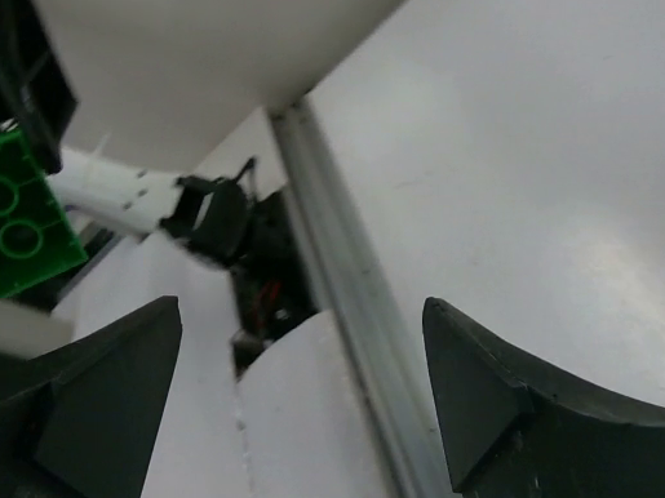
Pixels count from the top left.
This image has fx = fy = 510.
dist the spot at pixel (120, 328) to the spot at pixel (25, 10)? In m, please. Digits only. -> 0.159
Range to the spot at pixel (332, 142)? In m, please. Digits only. -> 0.646
Using depth, how far is the spot at pixel (332, 142) from the spot at pixel (302, 394)? In m, please. Digits only. -> 0.316
